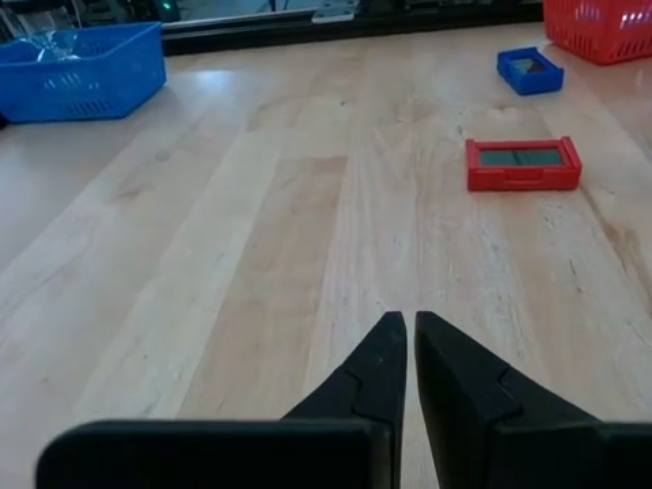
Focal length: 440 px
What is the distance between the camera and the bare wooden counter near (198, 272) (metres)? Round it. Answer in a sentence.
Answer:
It's 0.24 metres away.
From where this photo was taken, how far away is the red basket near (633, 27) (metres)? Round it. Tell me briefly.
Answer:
Somewhere near 0.33 metres.
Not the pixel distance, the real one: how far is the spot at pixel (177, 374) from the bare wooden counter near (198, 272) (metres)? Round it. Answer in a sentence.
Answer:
My estimate is 0.06 metres.
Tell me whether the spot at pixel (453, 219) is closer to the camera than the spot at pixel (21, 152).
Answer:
Yes.
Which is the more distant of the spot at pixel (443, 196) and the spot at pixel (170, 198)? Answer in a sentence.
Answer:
The spot at pixel (170, 198) lies farther out.
